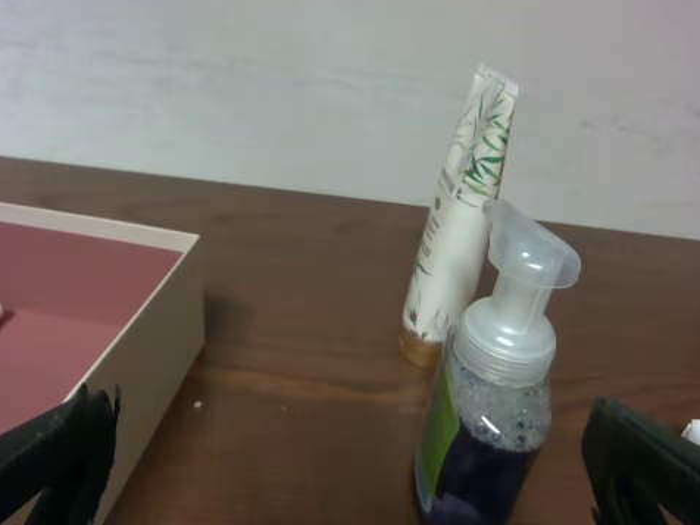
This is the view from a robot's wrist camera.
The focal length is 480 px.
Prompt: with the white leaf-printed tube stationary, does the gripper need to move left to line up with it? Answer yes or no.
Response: no

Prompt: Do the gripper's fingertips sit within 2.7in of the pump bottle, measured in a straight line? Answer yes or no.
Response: no

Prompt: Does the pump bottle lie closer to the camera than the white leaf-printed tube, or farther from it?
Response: closer

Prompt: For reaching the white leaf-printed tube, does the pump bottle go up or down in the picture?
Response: up

